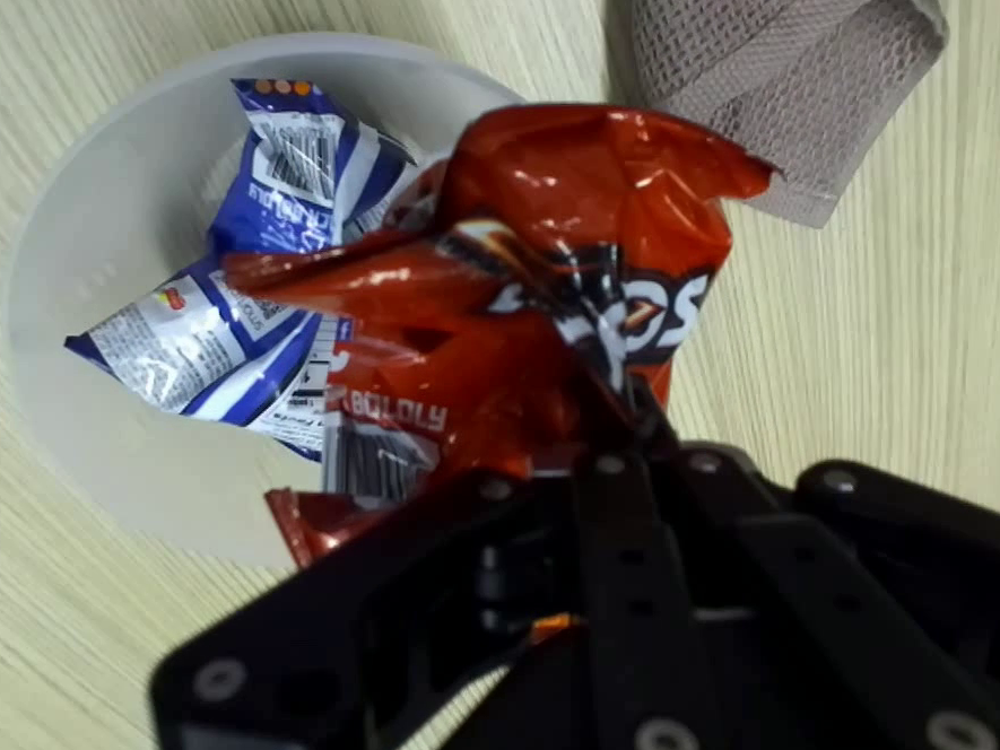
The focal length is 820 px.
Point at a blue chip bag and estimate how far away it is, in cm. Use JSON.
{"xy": [219, 356], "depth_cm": 29.0}
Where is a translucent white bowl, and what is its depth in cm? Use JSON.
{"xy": [179, 471], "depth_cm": 30.8}
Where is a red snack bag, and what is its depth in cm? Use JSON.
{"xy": [546, 251], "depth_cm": 14.6}
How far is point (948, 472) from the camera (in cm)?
49.9
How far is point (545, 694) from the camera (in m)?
0.083
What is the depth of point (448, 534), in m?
0.110
